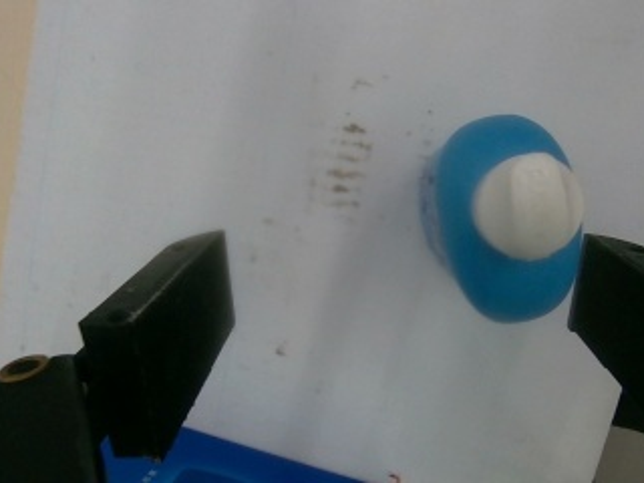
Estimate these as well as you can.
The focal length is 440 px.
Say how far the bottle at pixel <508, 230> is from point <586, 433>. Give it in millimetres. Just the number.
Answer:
276
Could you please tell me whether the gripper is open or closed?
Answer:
It is open.
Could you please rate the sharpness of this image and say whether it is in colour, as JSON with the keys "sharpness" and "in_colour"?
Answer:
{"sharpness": "slightly soft", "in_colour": true}
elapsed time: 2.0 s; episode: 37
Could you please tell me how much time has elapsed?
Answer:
The elapsed time is 2.0 s.
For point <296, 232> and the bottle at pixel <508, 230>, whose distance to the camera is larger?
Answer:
point <296, 232>
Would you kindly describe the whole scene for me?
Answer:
The camera looks down at a pale surface with some small dark smudges on it. A rounded blue object with a white top stands on the right, between two black gripper fingers. Part of another blue item shows along the bottom edge.
